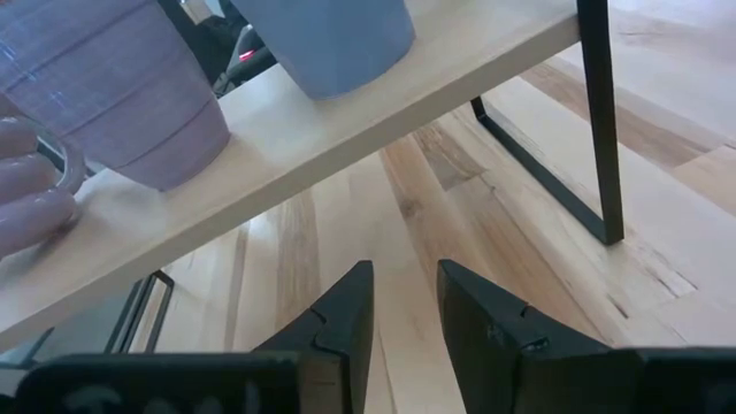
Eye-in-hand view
Check whether the lavender mug located at (37, 199) sits less than 10 cm away from the jaw tips. (yes/no)
no
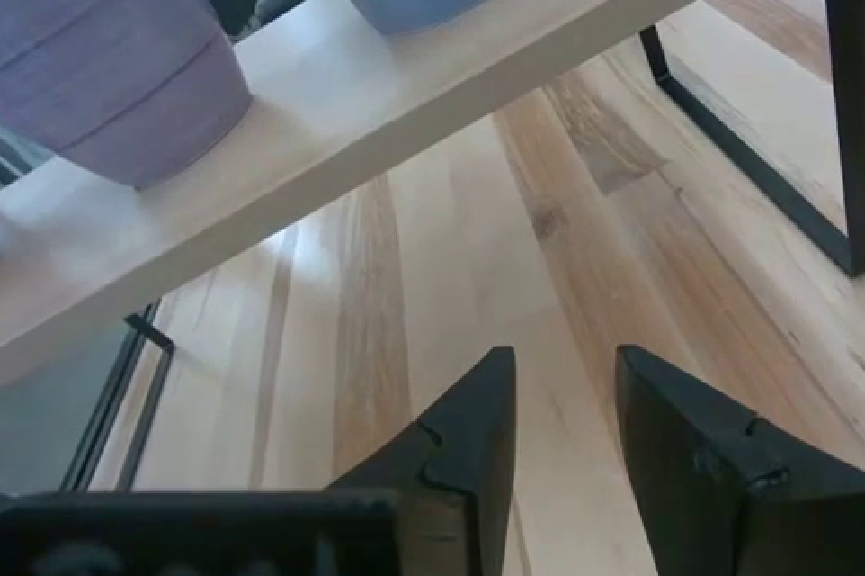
Check whether the lavender mug located at (81, 47) sits less than 40 cm away from the jaw tips. (yes/no)
yes
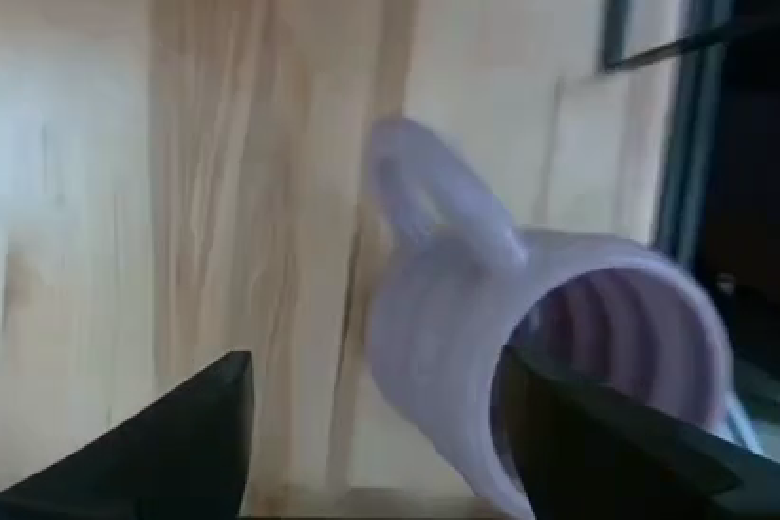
Check whether the ribbed lavender mug located at (490, 283) sits less than 4 cm away from the jaw tips. (yes/no)
no
